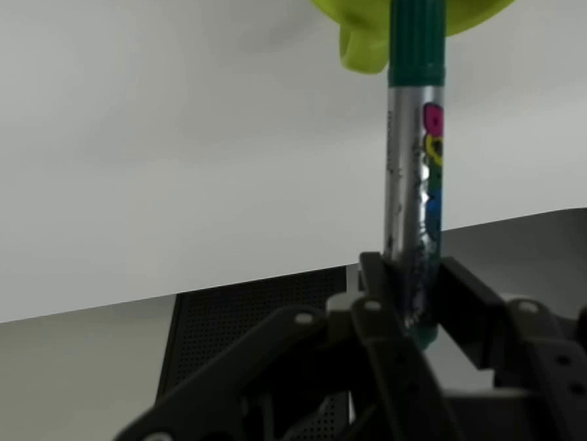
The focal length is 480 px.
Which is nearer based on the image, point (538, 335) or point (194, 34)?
point (538, 335)

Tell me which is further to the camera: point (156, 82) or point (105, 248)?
point (105, 248)

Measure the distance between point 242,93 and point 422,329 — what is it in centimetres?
20.9

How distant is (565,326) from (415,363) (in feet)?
0.151

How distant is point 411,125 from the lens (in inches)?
5.67

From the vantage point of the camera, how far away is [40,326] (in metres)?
0.954

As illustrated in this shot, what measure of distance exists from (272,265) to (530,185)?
0.810 feet

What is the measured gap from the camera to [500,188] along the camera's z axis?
0.369m

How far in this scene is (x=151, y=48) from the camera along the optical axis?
287mm

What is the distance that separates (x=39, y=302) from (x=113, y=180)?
26.9 cm

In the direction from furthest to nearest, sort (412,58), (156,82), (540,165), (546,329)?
(540,165), (156,82), (412,58), (546,329)

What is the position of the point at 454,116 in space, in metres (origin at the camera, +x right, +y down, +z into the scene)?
(0.107, -0.069, 0.315)

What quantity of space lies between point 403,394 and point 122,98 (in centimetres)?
28.8

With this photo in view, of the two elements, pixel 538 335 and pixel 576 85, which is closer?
pixel 538 335

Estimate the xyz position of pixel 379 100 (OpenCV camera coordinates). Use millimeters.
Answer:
(56, -77, 308)

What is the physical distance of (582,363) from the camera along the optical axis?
3.62 inches

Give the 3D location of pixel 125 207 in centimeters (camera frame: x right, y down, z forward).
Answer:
(-13.9, -1.1, 41.3)

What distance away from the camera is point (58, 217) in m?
0.429

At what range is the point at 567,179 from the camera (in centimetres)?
35.8

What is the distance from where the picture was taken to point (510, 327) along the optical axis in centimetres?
11.1

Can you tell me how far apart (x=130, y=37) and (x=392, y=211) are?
0.206 meters

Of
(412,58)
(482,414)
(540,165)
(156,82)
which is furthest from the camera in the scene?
(540,165)

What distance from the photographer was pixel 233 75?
0.979 feet
